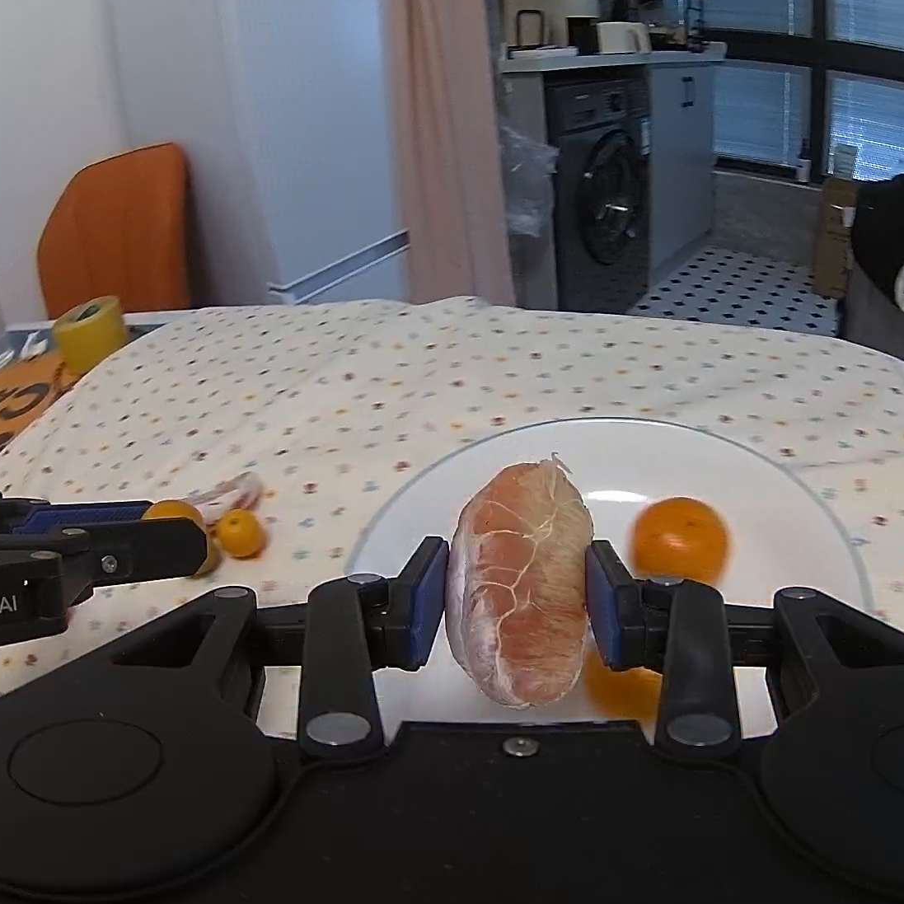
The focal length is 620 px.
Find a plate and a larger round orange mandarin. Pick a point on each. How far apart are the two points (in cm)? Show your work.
Plate: pixel (624, 465), depth ≈ 29.5 cm
Larger round orange mandarin: pixel (678, 536), depth ≈ 23.8 cm
Offset in the image plane ≈ 2.7 cm
Depth offset = 29.5 − 23.8 = 5.7 cm
Total distance = √(offset in the image plane² + depth offset²) = √(2.7² + 5.7²) = 6.3 cm
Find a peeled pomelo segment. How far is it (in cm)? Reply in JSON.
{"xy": [513, 599], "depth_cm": 12.2}
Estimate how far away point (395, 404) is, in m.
0.40
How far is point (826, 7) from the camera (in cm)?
187.7
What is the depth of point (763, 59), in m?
2.17
